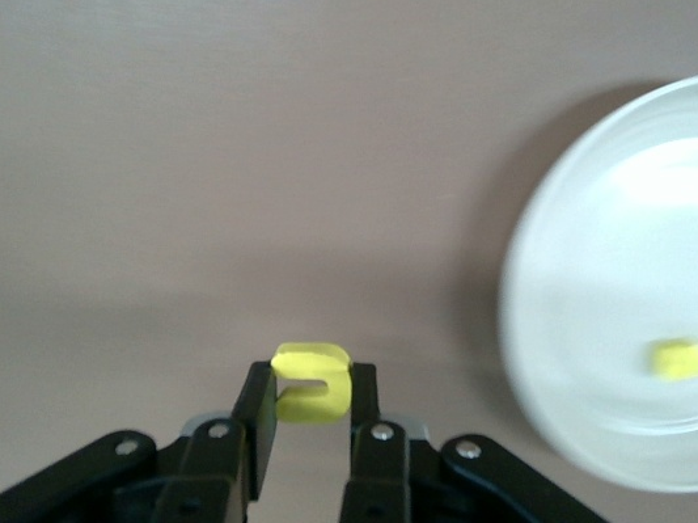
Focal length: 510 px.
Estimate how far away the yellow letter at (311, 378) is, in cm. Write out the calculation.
Actual size ≈ 2.4 cm
Edges: (311, 342), (311, 424)
Apparent size = 424 − 342 = 82 px
Depth = focal length × actual size ÷ apparent size = 510 × 2.4 ÷ 82 = 14.9 cm
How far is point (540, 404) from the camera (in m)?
0.24
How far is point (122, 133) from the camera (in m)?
0.22
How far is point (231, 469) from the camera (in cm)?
10.5
